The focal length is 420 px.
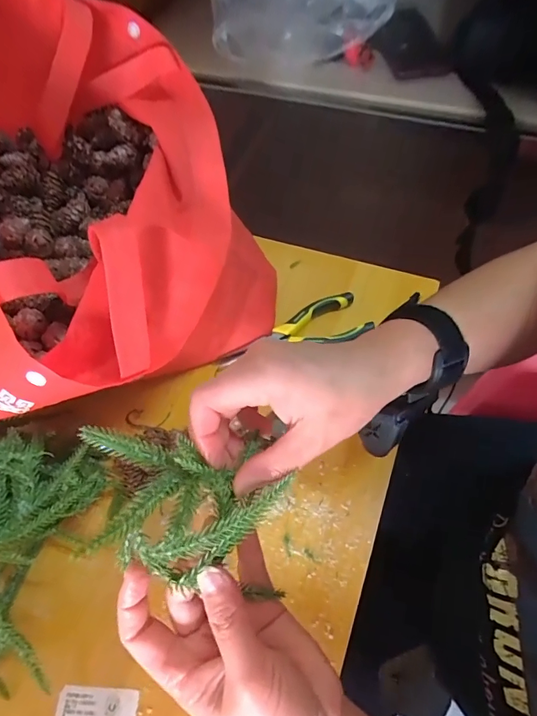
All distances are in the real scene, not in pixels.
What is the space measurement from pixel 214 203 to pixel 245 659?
0.322 meters

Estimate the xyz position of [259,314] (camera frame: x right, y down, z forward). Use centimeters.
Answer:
(-0.9, -4.1, 42.6)

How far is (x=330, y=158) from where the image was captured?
27.55 inches

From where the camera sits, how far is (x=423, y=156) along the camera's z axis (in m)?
0.657

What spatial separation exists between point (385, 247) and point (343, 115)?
1.439 feet

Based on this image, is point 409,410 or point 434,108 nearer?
point 409,410

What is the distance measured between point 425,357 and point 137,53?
43.0cm

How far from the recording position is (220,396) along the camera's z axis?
0.690 ft

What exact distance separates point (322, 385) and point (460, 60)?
0.606 m

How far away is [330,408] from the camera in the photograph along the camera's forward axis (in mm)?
220

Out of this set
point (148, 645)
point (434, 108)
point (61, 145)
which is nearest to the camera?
point (148, 645)

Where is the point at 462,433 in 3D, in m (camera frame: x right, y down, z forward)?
(0.213, 0.085, 0.457)

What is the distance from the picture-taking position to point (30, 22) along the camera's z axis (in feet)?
1.228

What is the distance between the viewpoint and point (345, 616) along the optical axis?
1.013ft

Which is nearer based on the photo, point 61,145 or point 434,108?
point 61,145

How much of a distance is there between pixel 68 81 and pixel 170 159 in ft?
0.436

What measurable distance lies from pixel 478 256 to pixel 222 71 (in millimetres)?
486

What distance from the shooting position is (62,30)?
393 mm

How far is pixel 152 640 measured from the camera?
205 mm

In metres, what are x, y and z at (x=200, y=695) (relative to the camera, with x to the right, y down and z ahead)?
(-0.033, 0.164, 0.191)

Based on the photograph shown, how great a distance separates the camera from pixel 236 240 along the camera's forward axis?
16.17 inches

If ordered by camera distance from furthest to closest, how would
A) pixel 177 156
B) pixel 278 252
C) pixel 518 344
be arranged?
pixel 278 252, pixel 177 156, pixel 518 344
